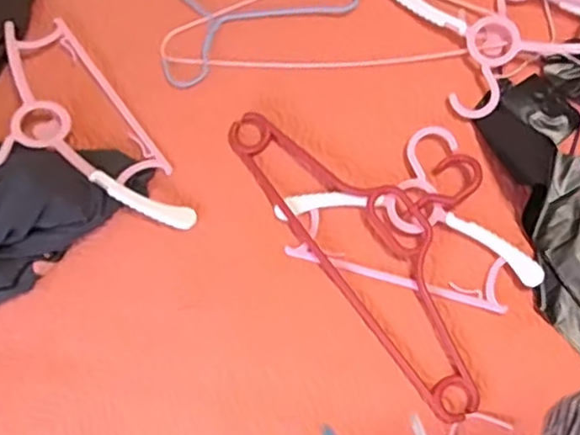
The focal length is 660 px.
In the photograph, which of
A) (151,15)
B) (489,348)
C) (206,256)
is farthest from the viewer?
(151,15)

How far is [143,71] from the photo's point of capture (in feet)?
2.557

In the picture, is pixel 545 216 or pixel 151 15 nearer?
pixel 545 216

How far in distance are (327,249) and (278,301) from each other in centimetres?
7.5

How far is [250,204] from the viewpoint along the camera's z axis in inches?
28.23

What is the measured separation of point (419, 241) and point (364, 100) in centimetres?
17.3

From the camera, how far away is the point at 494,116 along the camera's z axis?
70.3 centimetres

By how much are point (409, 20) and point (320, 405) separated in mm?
434

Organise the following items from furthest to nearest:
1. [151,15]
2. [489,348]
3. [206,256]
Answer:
[151,15], [206,256], [489,348]

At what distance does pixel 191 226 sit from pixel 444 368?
0.302m

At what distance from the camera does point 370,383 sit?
2.162 ft

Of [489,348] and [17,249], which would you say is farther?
[17,249]

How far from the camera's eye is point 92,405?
689 millimetres

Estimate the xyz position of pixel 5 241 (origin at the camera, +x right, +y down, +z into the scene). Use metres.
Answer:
(-0.280, 0.025, 0.709)

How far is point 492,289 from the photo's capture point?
65.4 cm

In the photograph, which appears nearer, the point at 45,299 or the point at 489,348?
the point at 489,348

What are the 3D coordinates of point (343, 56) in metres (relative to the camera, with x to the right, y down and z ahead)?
(0.062, -0.182, 0.756)

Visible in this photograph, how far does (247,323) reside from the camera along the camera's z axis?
2.267 feet

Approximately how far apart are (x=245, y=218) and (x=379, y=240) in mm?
143

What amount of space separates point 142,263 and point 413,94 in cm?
34.5

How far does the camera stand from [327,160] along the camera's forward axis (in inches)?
28.52

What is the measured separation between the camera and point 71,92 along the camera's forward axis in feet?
2.562

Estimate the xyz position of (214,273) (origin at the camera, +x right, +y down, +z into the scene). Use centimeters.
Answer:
(-7.7, 5.8, 70.6)
